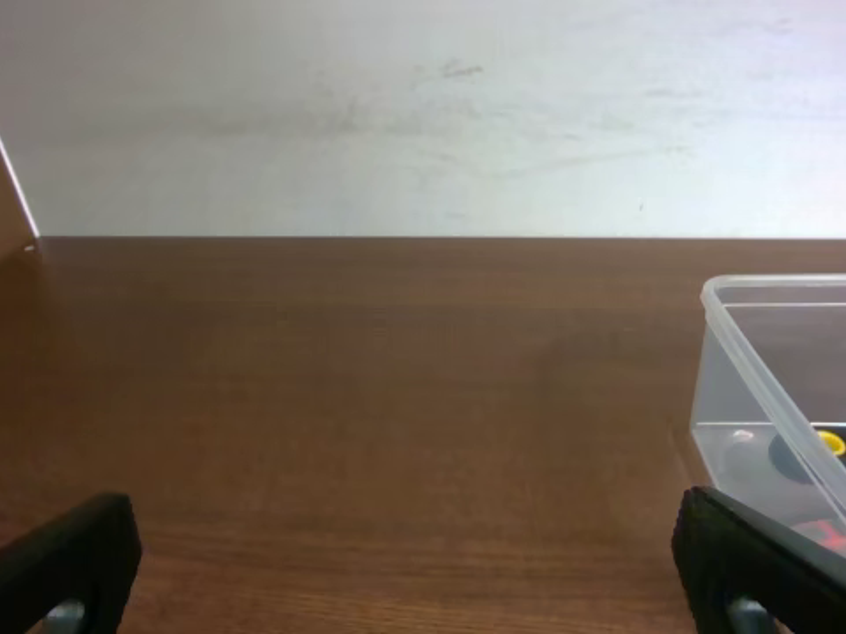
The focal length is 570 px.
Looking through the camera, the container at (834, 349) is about 31.4 centimetres away.
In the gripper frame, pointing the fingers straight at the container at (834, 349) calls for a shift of 23.5 centimetres to the right and 8.2 centimetres down.
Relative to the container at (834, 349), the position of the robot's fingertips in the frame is lower.
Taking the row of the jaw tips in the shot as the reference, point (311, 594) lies below it.
